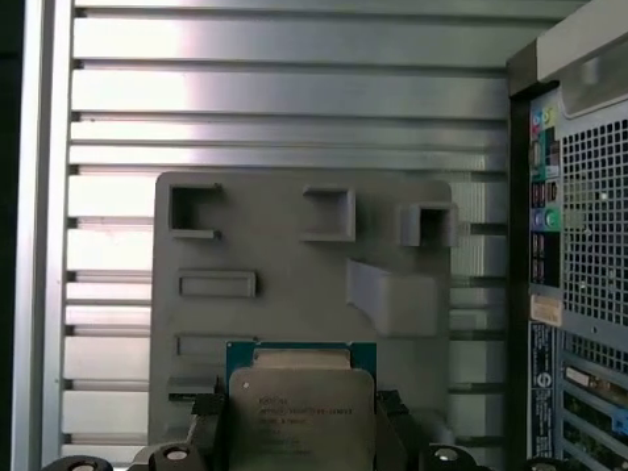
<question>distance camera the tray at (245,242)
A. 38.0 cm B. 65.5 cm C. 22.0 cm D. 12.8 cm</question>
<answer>A.</answer>
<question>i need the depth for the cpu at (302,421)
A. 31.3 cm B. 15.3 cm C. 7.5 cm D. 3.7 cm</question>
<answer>B.</answer>
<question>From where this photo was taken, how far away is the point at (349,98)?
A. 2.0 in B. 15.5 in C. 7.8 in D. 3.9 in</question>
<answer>B.</answer>
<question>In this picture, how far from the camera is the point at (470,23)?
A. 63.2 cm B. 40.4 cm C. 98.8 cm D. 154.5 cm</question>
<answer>B.</answer>
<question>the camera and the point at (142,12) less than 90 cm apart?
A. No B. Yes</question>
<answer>B.</answer>
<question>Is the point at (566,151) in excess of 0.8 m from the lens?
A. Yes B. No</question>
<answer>B.</answer>
